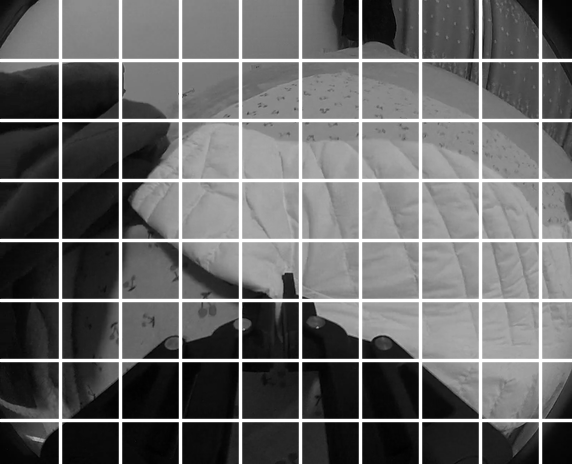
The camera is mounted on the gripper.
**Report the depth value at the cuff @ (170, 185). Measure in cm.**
Estimated at 13.7 cm.

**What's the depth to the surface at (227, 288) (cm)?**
11.5 cm from the camera.

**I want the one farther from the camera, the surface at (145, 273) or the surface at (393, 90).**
The more distant is the surface at (393, 90).

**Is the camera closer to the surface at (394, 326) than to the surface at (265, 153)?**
yes

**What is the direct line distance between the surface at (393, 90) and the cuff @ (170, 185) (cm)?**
Just about 42.1 cm.

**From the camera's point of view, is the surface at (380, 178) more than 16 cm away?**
no

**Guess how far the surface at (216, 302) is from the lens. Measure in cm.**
Around 11.0 cm.

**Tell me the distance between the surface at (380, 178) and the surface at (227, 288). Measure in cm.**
11.2 cm or so.

